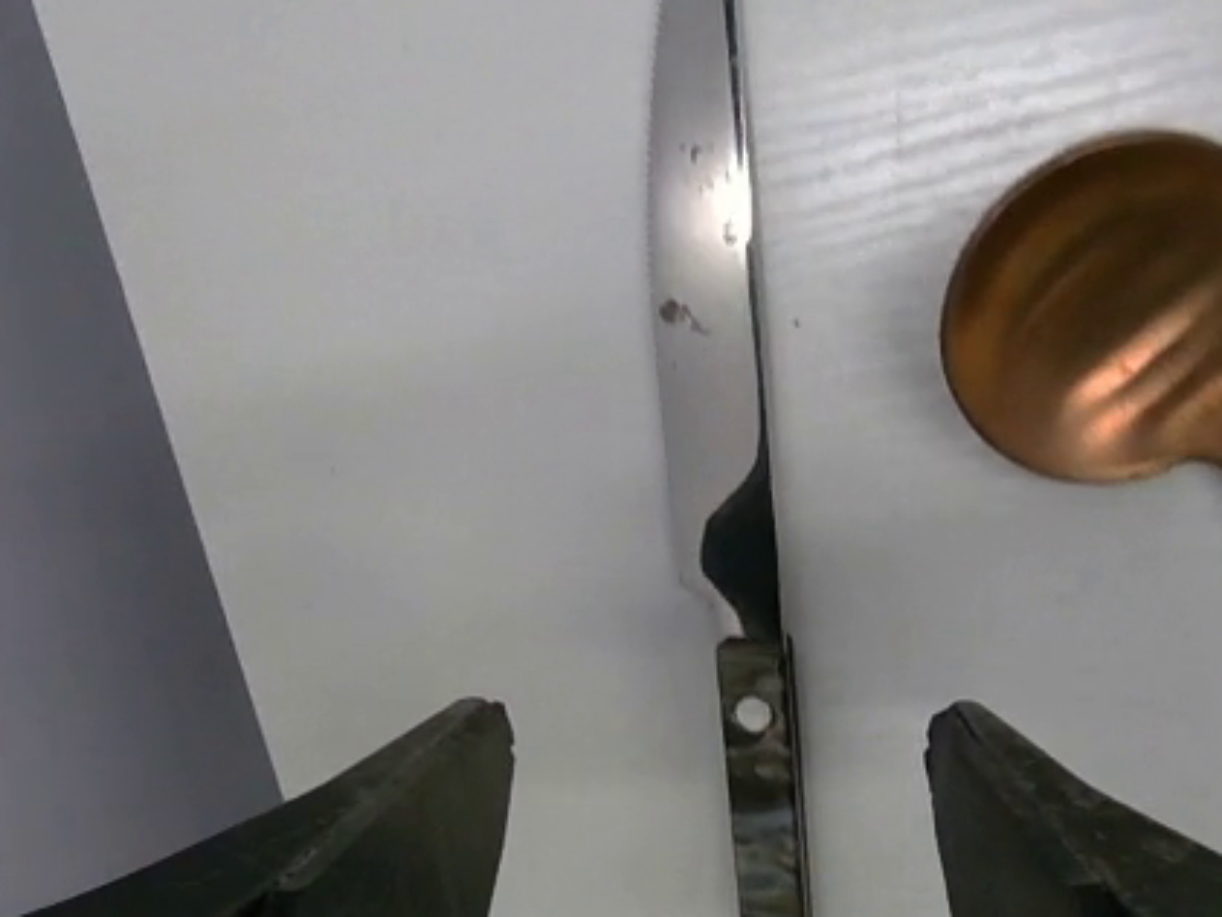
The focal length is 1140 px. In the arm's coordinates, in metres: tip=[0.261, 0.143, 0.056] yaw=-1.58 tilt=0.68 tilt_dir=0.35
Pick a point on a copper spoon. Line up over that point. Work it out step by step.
Copper spoon: at (1127, 294)
Going straight down, the gripper lands at: (791, 623)
Error right in the picture ≈ 0.049 m
Error up in the picture ≈ 0.052 m
Picture right, in the arm's axes = (cos(yaw), sin(yaw)) = (cos(-1.58), sin(-1.58)) = (-0.009, -1.000)
Picture up, in the arm's axes = (-sin(yaw), cos(yaw)) = (1.000, -0.009)
Move = error right × picture right + error up × picture up = 0.049 × (-0.009, -1.000) + 0.052 × (1.000, -0.009) = (0.052, -0.049) m
Goal = tip + move = (0.261, 0.143) + (0.052, -0.049) = (0.313, 0.094) m
Distance to move = √(0.052² + (-0.049)²) = 0.071 m
Lined up before the move (within 0.02 m)? 0.071 ≥ 0.02, so no
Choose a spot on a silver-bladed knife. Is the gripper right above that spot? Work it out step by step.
Silver-bladed knife: at (706, 309)
Going straight down, the gripper lands at: (791, 623)
Error right in the picture ≈ -0.014 m
Error up in the picture ≈ 0.050 m
Picture right, in the arm's axes = (cos(yaw), sin(yaw)) = (cos(-1.58), sin(-1.58)) = (-0.009, -1.000)
Picture up, in the arm's axes = (-sin(yaw), cos(yaw)) = (1.000, -0.009)
Move = error right × picture right + error up × picture up = -0.014 × (-0.009, -1.000) + 0.050 × (1.000, -0.009) = (0.050, 0.014) m
Goal = tip + move = (0.261, 0.143) + (0.050, 0.014) = (0.311, 0.157) m
Distance to move = √(0.050² + 0.014²) = 0.052 m
Lined up (within 0.02 m)? 0.052 ≥ 0.02, so no
